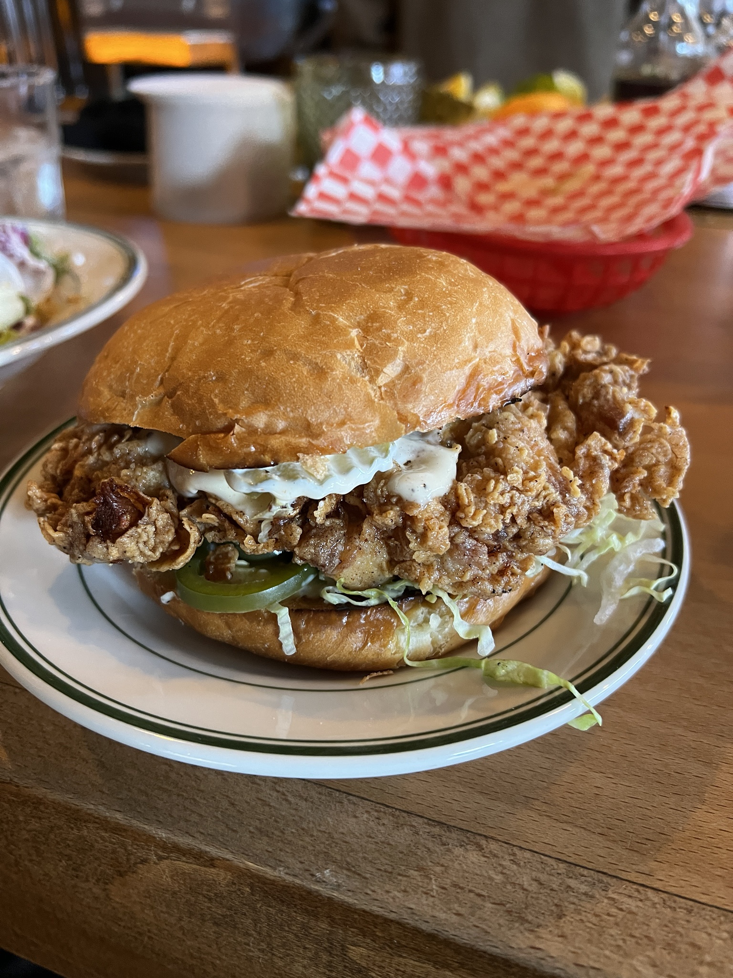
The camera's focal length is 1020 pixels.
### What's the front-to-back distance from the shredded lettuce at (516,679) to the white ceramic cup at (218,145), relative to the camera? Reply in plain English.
13.0 inches, approximately.

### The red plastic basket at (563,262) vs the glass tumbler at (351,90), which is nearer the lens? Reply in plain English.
The red plastic basket is nearer.

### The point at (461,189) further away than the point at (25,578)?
yes

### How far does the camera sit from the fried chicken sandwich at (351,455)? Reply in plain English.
That's 11.0 inches.

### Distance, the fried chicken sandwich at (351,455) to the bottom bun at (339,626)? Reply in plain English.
roughly 1.9 inches

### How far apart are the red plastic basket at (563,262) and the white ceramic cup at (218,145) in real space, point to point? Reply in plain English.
approx 10.0 inches

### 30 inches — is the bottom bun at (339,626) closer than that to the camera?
yes

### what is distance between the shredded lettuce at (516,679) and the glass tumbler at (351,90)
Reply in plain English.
roughly 18.6 inches

